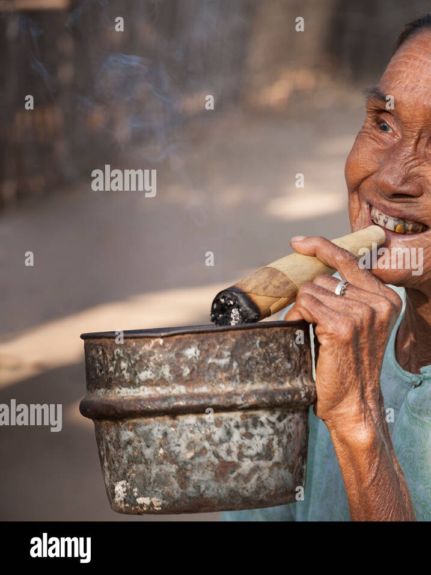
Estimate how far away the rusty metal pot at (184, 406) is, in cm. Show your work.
Opposite edges: (79, 402), (314, 402)
Actual size ≈ 14.5 cm
Apparent size = 314 - 79 = 235 px
Focal length ≈ 2410 px
Depth = focal length · actual size / apparent size = 2410 · 14.5 / 235 = 148.7 cm
